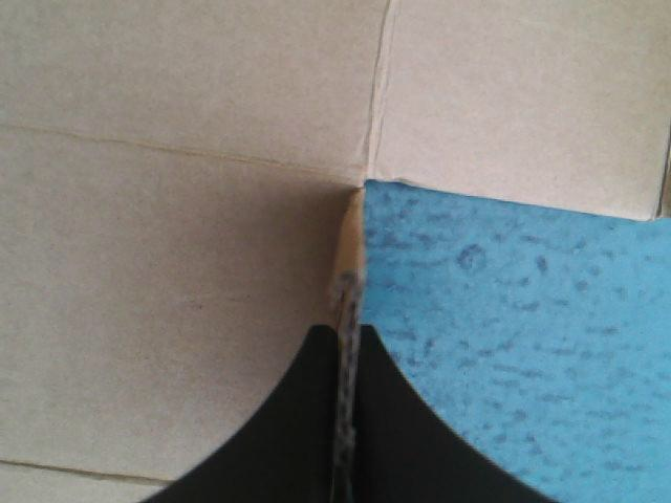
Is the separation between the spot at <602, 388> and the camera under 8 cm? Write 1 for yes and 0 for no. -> 0
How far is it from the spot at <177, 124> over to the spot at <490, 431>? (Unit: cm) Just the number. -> 14.1
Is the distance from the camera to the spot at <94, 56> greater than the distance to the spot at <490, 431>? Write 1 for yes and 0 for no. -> 0
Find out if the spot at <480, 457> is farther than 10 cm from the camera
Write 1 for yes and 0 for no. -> 0
